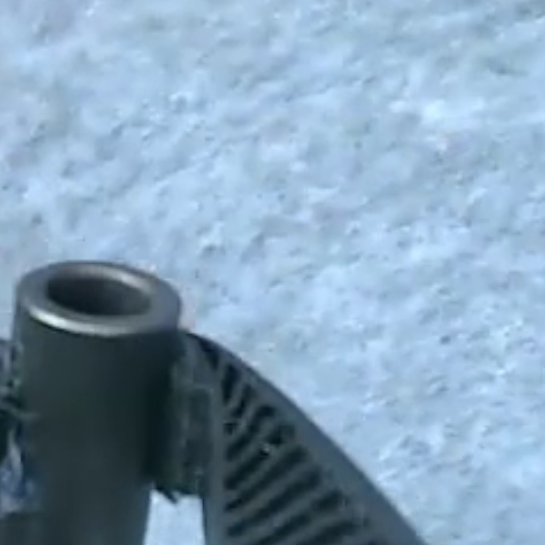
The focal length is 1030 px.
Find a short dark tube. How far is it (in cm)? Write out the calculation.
Location: (100, 339)
Opposite edges: (24, 426), (156, 440)
Span in pixels = sqrt((156 - 24)^2 + (440 - 426)^2) = 133 px
Real span ≈ 1.4 cm
Distance = focal length * real span / span in pixels = 1030 * 1.4 / 133 = 10.8 cm
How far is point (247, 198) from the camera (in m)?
0.183
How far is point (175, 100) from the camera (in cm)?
18.8
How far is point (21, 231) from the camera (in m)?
0.193
